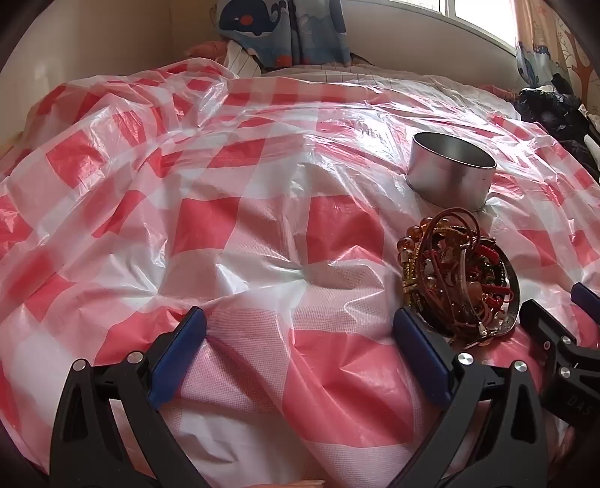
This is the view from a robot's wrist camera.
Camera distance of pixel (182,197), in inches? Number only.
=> 8
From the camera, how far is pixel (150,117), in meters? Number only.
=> 0.27
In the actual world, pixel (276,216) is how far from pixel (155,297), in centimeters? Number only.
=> 10
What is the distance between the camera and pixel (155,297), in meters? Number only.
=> 0.13
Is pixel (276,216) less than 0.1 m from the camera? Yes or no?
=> no
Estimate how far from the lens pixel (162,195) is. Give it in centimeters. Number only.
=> 20
